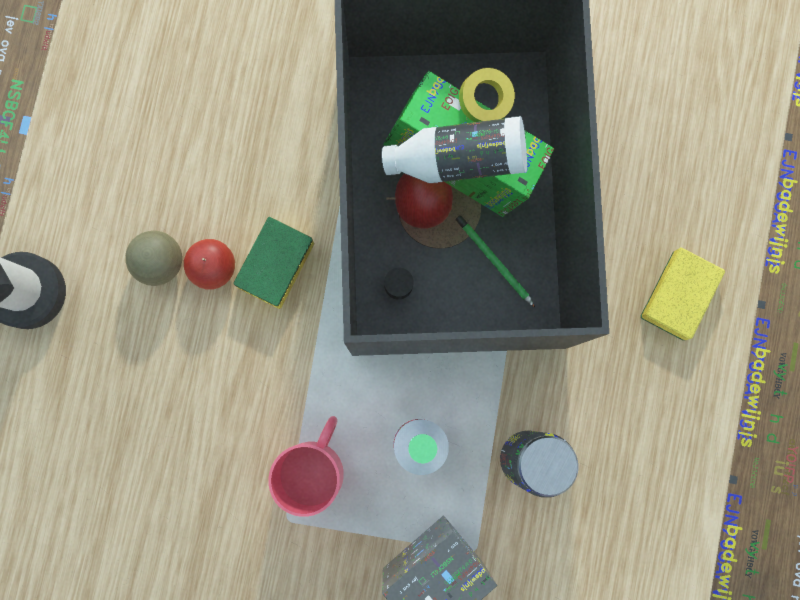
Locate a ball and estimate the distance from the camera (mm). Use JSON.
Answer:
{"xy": [153, 258], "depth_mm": 1077}

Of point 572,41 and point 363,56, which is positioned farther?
point 363,56

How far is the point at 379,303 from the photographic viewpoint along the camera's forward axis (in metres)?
1.14

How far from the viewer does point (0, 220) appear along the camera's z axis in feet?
6.54

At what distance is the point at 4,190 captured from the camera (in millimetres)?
2001

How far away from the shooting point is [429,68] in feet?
3.85

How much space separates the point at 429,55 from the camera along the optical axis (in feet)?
3.85

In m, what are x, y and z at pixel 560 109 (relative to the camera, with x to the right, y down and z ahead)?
(0.187, -0.222, 1.092)

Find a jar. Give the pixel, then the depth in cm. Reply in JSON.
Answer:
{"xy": [539, 463], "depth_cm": 97.3}

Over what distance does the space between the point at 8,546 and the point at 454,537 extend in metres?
0.54

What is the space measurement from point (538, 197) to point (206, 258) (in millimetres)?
408

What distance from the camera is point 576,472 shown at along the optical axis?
38.30 inches

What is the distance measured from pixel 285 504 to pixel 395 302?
0.27 metres

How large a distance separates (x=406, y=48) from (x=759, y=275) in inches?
20.27

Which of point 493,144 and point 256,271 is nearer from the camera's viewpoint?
point 493,144

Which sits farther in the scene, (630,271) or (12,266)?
(630,271)

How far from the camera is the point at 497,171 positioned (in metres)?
0.95

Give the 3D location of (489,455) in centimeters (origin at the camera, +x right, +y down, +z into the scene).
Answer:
(10.7, 18.6, 112.0)

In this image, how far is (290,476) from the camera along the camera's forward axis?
3.640 feet
